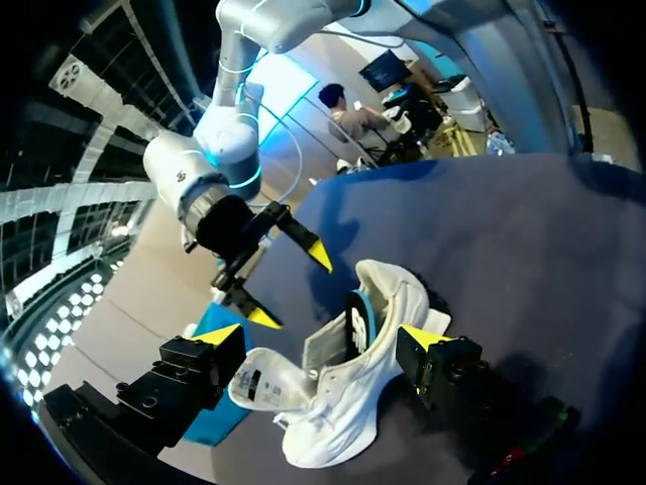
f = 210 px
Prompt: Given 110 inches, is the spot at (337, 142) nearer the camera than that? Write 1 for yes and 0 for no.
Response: 1

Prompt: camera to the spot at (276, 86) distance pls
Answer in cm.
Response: 135

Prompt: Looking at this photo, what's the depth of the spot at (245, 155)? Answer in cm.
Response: 33

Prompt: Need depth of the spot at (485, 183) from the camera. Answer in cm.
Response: 26

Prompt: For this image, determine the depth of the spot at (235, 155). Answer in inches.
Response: 12

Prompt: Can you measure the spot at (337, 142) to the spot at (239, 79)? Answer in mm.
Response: 1734

